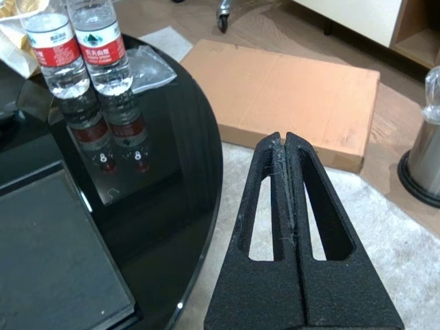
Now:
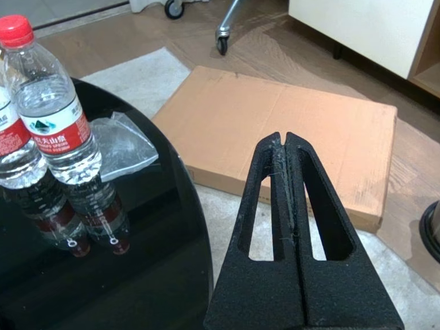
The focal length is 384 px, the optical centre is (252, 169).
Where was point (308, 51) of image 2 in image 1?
[302, 29]
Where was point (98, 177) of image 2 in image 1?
[129, 91]
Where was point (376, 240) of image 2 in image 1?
[359, 178]
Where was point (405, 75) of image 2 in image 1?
[387, 44]
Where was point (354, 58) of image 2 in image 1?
[344, 34]
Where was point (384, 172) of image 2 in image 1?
[366, 122]
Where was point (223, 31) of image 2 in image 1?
[223, 10]
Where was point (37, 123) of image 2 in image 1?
[89, 37]
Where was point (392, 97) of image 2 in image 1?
[376, 65]
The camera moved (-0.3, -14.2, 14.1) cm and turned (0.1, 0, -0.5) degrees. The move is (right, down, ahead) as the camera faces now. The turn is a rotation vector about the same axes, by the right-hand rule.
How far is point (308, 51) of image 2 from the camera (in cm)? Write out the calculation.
Same point in image 1: (302, 29)
Lens distortion: small
Without the rotation = (302, 29) rotated by (-0.1, 0, 0.5) degrees = (303, 30)
Shift in y = 30 - 51 = -21 px
Pixels from centre = 30 - 169 = -139 px
Depth = (focal length * move down - pixels from centre * move ahead) / shift = (384 * (-14.2) - (-139) * 14.1) / (-21) = (-5452.8 - (-1959.9)) / (-21) = -3492.9 / (-21) = 166.3 cm
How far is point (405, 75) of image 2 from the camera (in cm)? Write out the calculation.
Same point in image 1: (387, 44)
Lens distortion: small
Without the rotation = (387, 44) rotated by (-0.1, 0, 0.5) degrees = (388, 46)
Shift in y = 46 - 75 = -29 px
Pixels from centre = 46 - 169 = -123 px
Depth = (focal length * move down - pixels from centre * move ahead) / shift = (384 * (-14.2) - (-123) * 14.1) / (-29) = (-5452.8 - (-1734.3)) / (-29) = -3718.5 / (-29) = 128.2 cm
